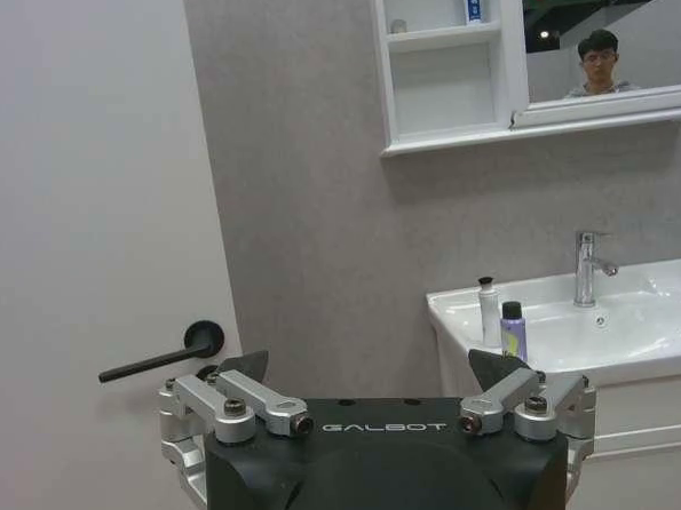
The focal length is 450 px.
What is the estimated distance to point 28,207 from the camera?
0.544 m

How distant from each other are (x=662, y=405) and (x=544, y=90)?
69.4cm

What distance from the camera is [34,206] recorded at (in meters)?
0.545

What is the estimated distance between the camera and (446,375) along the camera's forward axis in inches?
45.84

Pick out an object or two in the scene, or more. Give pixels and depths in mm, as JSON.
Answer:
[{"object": "dark cap", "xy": [487, 281], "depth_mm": 901}]

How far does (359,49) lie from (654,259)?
0.936m

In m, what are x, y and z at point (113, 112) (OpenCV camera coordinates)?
(-0.270, -0.170, 0.538)

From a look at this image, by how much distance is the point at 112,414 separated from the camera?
2.002ft

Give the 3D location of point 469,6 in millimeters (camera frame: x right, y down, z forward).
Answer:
(297, -571, 1021)

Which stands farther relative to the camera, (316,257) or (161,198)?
(316,257)

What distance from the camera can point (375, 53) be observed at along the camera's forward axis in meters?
1.010

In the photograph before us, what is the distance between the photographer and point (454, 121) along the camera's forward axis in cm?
110.5

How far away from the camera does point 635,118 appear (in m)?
0.994

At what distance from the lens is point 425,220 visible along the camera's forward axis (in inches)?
45.02

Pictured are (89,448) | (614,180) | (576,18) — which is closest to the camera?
(89,448)

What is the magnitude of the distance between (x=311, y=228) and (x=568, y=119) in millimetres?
648

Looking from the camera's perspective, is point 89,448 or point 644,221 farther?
point 644,221

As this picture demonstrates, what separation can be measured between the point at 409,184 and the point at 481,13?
0.421 m
